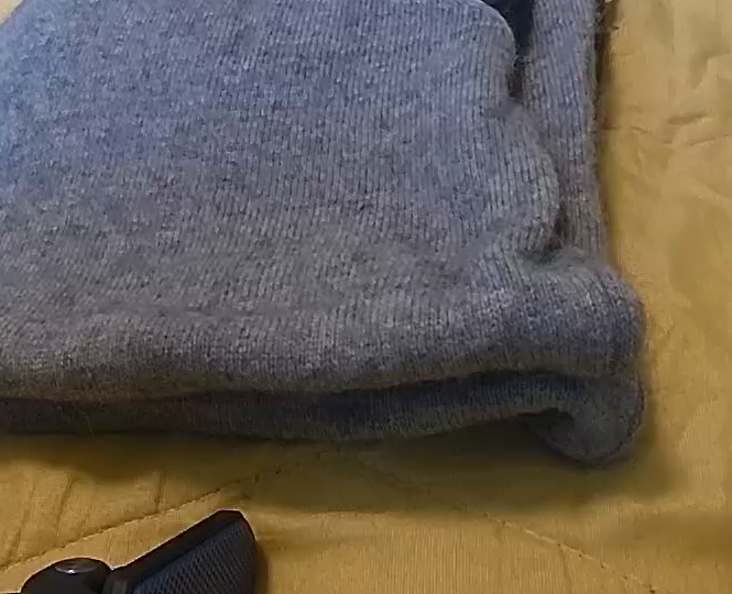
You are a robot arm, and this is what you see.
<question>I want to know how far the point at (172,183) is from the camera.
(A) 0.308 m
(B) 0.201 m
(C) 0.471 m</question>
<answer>(B) 0.201 m</answer>
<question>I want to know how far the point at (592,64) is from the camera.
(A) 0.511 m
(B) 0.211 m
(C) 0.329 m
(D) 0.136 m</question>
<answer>(B) 0.211 m</answer>
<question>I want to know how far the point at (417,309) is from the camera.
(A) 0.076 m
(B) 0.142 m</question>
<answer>(B) 0.142 m</answer>
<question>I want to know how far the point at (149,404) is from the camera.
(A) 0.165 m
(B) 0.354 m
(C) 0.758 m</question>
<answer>(A) 0.165 m</answer>
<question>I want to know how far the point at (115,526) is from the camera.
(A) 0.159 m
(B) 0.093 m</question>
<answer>(A) 0.159 m</answer>
